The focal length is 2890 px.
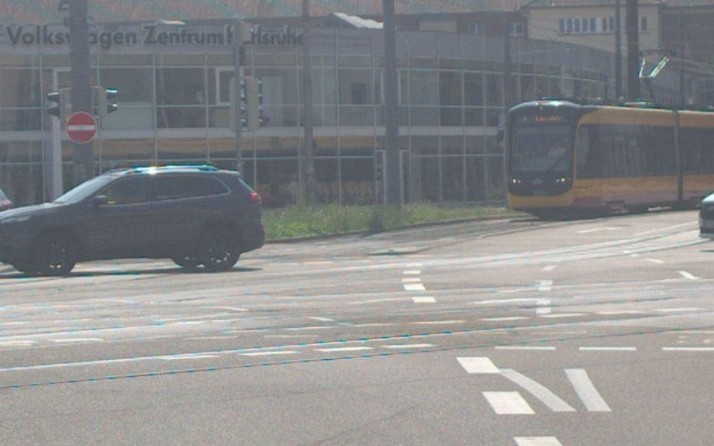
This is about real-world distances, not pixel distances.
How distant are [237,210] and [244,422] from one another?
28.5m

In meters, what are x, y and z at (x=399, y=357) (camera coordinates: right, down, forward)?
(0.34, 1.07, 23.14)

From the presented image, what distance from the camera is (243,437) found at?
56.3 ft

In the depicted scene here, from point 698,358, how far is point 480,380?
275 cm

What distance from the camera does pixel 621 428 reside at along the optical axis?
1772 centimetres

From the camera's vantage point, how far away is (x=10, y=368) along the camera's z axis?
74.2 ft

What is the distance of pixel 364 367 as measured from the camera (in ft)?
72.6

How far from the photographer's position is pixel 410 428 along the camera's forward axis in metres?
17.8

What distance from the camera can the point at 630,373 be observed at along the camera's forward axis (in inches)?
837

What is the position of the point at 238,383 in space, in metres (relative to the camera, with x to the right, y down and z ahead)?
(-0.85, 1.14, 20.57)

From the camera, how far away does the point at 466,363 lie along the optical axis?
22.3 metres

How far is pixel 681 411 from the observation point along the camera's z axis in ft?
61.8

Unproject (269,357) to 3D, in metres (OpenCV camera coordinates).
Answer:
(-0.71, 1.07, 23.22)

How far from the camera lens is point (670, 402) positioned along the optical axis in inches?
763
